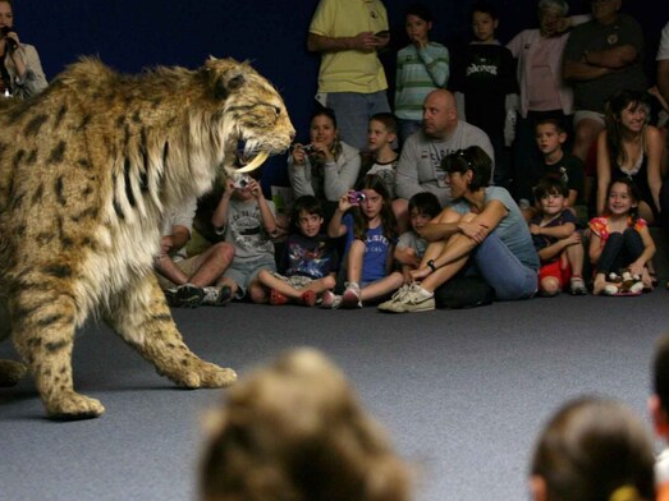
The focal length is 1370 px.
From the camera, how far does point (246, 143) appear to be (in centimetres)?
547

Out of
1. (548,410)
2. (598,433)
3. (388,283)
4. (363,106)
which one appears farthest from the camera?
(363,106)

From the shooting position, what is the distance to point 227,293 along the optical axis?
831 cm

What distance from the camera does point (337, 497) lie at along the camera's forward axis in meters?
1.54

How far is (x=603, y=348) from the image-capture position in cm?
640

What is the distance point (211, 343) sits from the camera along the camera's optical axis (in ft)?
22.4

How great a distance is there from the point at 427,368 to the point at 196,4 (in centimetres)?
450

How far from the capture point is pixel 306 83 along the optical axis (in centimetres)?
1014

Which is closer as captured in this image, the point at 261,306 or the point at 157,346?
the point at 157,346

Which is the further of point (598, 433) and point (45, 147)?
point (45, 147)

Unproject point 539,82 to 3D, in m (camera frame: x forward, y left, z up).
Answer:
(10.00, -1.48, 1.22)

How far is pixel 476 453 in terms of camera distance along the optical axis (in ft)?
14.7

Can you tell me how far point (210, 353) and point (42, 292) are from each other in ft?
5.25

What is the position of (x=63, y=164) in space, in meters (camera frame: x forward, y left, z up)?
(5.21, 1.04, 0.33)

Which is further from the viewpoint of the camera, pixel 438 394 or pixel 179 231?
pixel 179 231

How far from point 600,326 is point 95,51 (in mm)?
3989

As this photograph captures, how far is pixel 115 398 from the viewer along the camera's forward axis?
5.50m

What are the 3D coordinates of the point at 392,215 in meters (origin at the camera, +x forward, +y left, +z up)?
(8.50, -0.35, 0.22)

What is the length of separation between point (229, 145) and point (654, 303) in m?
3.35

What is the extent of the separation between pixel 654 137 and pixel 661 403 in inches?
270

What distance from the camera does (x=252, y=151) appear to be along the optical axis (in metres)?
5.50

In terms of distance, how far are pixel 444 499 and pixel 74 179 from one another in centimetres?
203

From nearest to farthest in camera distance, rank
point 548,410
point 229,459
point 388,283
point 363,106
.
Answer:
point 229,459 < point 548,410 < point 388,283 < point 363,106
